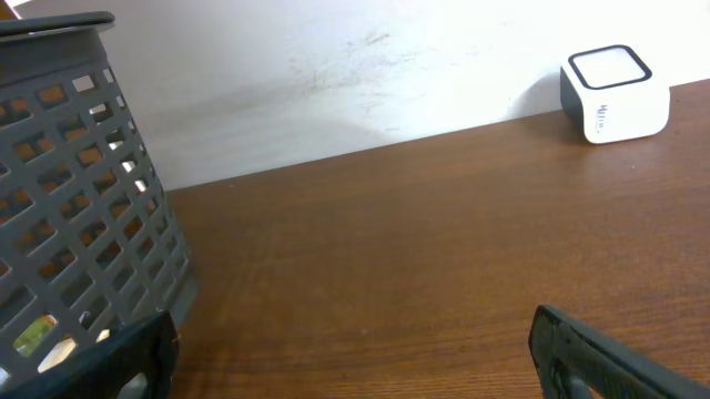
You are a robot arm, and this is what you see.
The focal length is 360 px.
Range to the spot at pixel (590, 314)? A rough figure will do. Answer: The spot at pixel (590, 314) sits about 10 inches away.
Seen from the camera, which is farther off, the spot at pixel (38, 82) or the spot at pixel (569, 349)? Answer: The more distant is the spot at pixel (38, 82).
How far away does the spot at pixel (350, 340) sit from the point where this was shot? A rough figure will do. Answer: I'd estimate 12 inches.
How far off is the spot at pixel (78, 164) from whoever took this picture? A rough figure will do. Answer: 10 inches from the camera.
